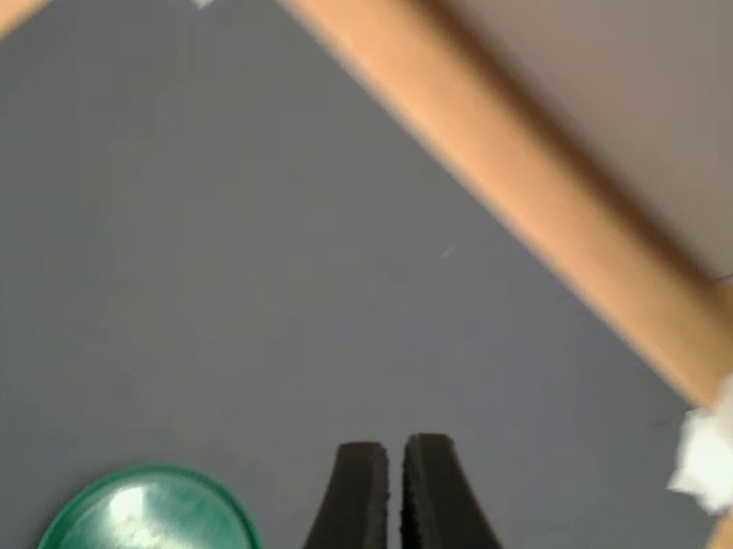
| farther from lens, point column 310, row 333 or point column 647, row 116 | point column 647, row 116 |
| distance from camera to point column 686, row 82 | 0.379 m |
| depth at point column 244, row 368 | 0.341 m |
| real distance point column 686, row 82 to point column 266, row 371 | 0.225 m |
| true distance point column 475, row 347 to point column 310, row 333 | 0.078 m |
